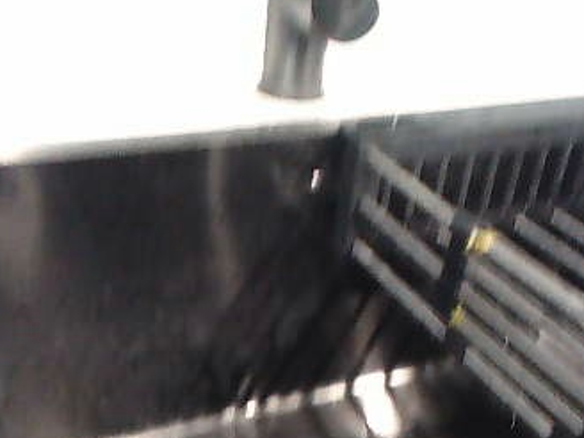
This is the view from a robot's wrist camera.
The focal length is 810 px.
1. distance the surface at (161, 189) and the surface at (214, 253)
5.7 centimetres.
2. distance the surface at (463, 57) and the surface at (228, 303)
29.4 centimetres.
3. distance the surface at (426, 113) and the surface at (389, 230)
9.3 centimetres.
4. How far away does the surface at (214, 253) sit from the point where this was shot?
48.6 centimetres.
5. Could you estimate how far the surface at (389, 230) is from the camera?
46.8 centimetres.
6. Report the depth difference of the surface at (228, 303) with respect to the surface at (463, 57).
-15.1 centimetres.
